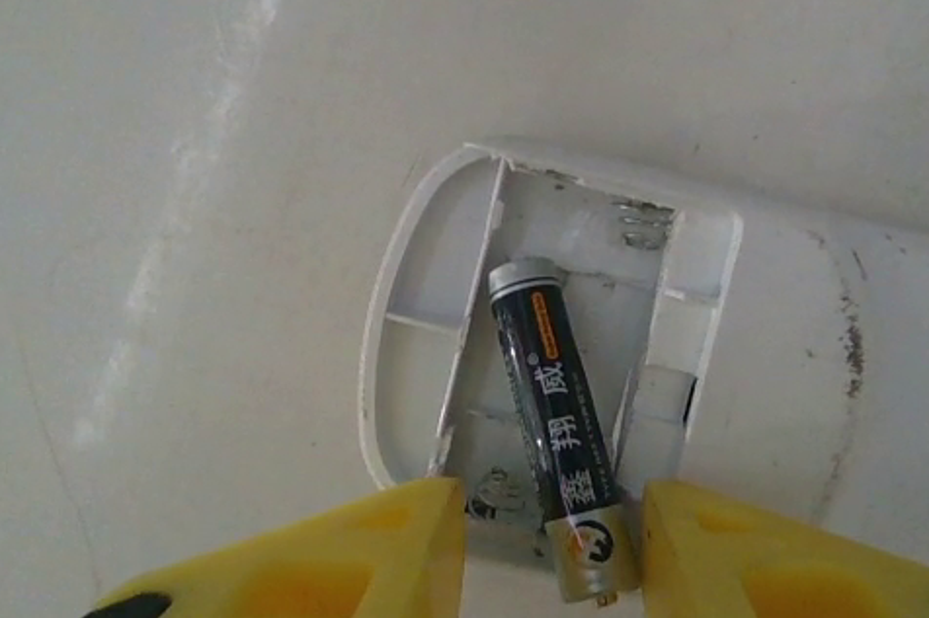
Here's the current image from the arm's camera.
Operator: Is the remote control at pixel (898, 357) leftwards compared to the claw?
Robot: no
